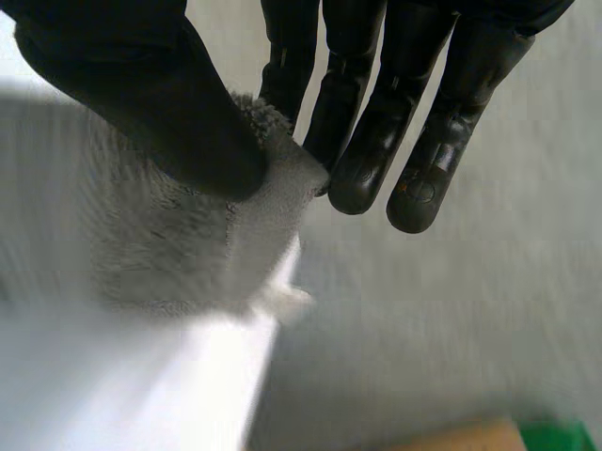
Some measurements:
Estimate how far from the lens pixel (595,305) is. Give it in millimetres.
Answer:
Roughly 594 mm.
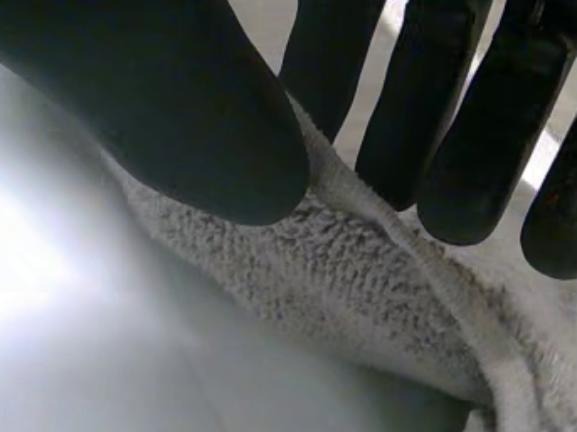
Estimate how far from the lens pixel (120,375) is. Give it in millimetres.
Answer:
Roughly 178 mm.
